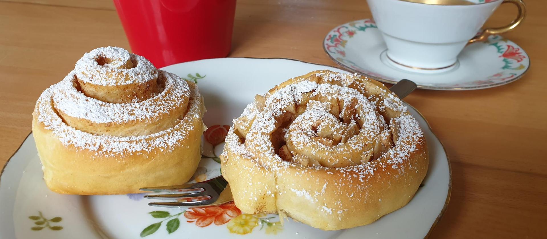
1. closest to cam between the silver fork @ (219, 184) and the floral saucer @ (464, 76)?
The silver fork.
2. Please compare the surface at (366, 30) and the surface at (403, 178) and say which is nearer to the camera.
The surface at (403, 178).
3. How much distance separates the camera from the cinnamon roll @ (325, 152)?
206 millimetres.
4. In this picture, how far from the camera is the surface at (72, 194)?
228 millimetres.
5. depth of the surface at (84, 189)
226 millimetres.
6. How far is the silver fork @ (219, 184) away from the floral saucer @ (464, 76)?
182 millimetres.
